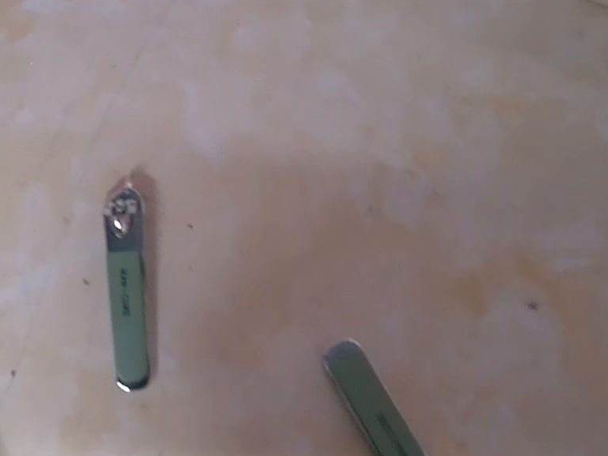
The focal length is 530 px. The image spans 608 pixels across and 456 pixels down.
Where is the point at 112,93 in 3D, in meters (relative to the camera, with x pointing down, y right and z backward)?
(-0.043, -0.066, -0.177)

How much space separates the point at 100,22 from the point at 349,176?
0.323ft

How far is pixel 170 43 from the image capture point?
0.18 m

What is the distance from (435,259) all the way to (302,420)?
0.06 m

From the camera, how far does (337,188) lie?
0.602ft

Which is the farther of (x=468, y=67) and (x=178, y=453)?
(x=468, y=67)

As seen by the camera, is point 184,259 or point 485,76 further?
point 485,76

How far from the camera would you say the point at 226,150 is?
0.588 feet

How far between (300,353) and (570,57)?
12.6cm

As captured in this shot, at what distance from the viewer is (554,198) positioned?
19.6 cm

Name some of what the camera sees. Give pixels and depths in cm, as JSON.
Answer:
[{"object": "green-faced clipper", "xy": [129, 290], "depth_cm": 15.9}, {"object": "slanted grey clipper", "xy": [391, 440], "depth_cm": 16.5}]

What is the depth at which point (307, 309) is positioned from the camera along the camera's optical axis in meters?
0.17

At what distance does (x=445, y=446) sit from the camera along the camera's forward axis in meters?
0.17

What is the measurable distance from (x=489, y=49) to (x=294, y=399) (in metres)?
0.12

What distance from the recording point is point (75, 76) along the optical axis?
0.576ft

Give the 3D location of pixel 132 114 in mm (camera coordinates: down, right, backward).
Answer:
(-36, -58, -176)

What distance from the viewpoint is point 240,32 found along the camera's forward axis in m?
0.19
